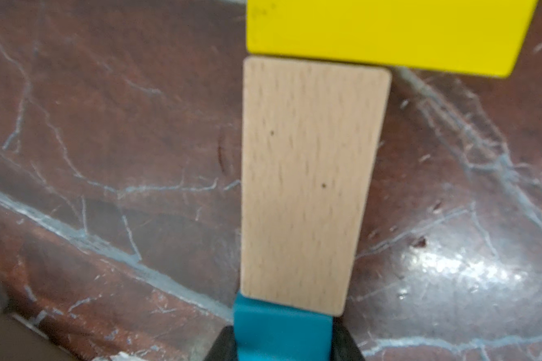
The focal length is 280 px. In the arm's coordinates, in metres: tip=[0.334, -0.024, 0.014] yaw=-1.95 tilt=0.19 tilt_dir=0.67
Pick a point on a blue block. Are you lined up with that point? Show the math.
Blue block: at (282, 336)
Spot straight below the gripper: (285, 340)
Offset right in the image ≈ 0.002 m
Offset up in the image ≈ 0.012 m
Image right, in the arm's axes = (cos(yaw), sin(yaw)) = (cos(-1.95), sin(-1.95)) = (-0.370, -0.929)
Image up, in the arm's axes = (-sin(yaw), cos(yaw)) = (0.929, -0.370)
Move = offset right · image right + offset up · image up = 0.002 · (-0.370, -0.929) + 0.012 · (0.929, -0.370) = (0.010, -0.006) m
New position = tip + move = (0.334, -0.024) + (0.010, -0.006) = (0.344, -0.030) m
Distance to move = √(0.010² + (-0.006)²) = 0.012 m
Lined up (within 0.02 m)? 0.012 < 0.02, so yes
